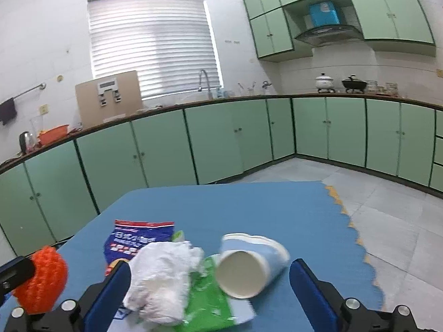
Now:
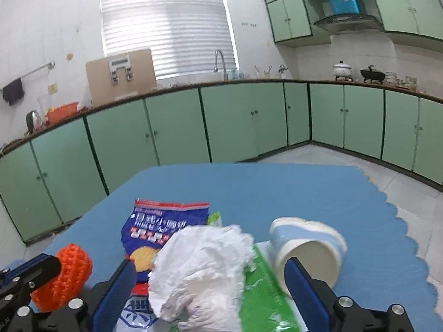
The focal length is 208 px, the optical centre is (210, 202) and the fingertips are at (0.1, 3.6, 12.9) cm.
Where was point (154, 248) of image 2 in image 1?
[128, 259]
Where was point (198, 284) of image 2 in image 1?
[153, 283]
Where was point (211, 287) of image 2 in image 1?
[164, 286]
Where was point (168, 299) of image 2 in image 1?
[132, 294]
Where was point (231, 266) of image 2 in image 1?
[179, 271]
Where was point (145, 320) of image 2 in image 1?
[120, 313]
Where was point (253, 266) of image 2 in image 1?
[204, 272]
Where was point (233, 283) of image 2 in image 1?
[180, 283]
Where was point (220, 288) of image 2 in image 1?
[171, 287]
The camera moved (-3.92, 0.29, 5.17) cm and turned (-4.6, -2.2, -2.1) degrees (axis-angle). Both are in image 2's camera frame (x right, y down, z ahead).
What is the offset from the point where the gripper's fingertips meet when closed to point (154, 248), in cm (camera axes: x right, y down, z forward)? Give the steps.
Match in image 1: (128, 259)
Lens distortion: too large to triangulate
Depth ≈ 18.4 cm
Right of the camera ≈ -5.2 cm
Down from the camera ≈ 4.3 cm
From the fingertips = (right, down, depth) - fingertips = (-5.2, 4.3, 18.4) - (0.1, 3.6, 12.9) = (-5.3, 0.7, 5.5) cm
If I closed now, would that point be between the fingertips? no
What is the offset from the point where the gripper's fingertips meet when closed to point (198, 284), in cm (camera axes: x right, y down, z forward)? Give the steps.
Match in image 1: (153, 283)
Lens distortion: too large to triangulate
Depth ≈ 13.1 cm
Right of the camera ≈ -0.8 cm
Down from the camera ≈ 5.4 cm
From the fingertips = (right, down, depth) - fingertips = (-0.8, 5.4, 13.1) - (0.1, 3.6, 12.9) = (-0.9, 1.8, 0.2) cm
If I closed now, would that point be between the fingertips? maybe
